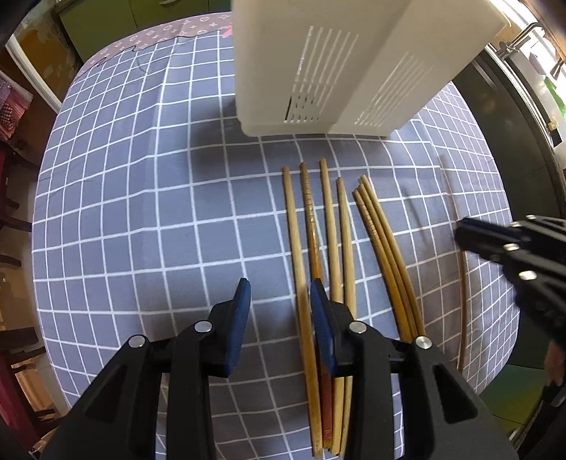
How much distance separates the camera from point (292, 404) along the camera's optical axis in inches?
4.88

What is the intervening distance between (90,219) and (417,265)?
10.45 inches

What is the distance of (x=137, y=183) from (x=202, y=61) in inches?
5.57

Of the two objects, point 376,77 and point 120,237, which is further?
point 120,237

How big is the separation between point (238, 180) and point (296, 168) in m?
0.042

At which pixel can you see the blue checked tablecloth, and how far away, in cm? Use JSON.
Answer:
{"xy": [136, 210], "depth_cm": 13.3}

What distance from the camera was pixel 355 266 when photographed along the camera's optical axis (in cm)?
15.0

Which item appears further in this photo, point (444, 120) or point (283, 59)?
point (444, 120)

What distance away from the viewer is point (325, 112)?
0.438ft

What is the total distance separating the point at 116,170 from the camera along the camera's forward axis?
0.444 feet

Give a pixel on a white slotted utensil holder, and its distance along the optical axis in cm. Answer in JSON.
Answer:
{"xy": [317, 48], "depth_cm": 7.7}

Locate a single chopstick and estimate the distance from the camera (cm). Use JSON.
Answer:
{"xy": [463, 301], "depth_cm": 16.0}

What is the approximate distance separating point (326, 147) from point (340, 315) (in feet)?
0.411

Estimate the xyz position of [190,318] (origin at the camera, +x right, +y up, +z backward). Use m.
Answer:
(-0.060, -0.057, -0.126)

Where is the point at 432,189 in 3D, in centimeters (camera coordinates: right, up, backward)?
(14.3, 3.9, -17.5)

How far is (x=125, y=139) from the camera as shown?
0.141 meters

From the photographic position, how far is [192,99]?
15.6cm

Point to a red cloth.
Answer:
(6, 102)

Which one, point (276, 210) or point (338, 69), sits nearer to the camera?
point (338, 69)

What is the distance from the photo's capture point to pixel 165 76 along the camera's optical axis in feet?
0.517

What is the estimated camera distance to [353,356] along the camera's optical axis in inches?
2.70
